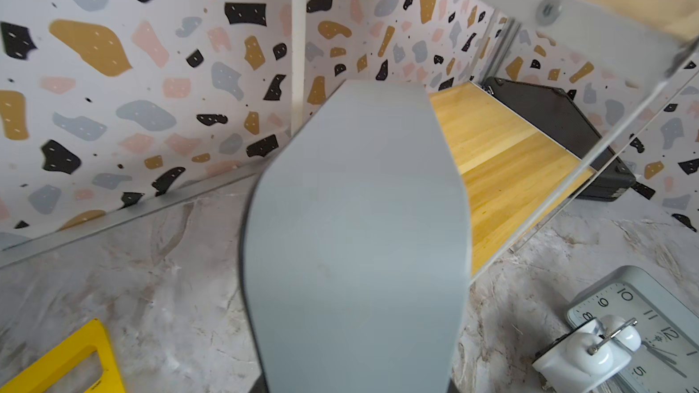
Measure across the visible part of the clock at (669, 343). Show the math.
True span ≈ 11.1 cm
Endpoints: (629, 390), (694, 315)
Span in pixels = √((694 − 629)² + (390 − 315)²) = 99 px
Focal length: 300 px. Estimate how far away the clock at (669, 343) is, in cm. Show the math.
Distance = focal length × true span / span in pixels = 300 × 11.1 / 99 = 33.6 cm
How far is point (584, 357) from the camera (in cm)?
28.6
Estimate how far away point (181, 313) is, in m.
0.33
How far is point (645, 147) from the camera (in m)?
0.64
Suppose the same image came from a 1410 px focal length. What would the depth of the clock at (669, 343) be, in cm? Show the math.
Distance = focal length × true span / span in pixels = 1410 × 11.1 / 99 = 158.1 cm
